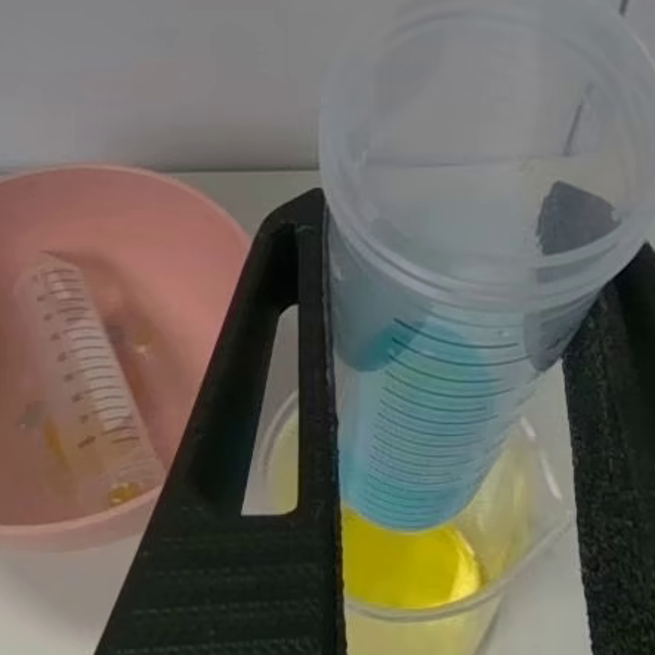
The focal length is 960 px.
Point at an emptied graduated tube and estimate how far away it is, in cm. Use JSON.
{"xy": [95, 430], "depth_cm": 33.3}
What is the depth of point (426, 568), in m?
0.352
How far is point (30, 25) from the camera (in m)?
0.397
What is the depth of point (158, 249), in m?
0.389
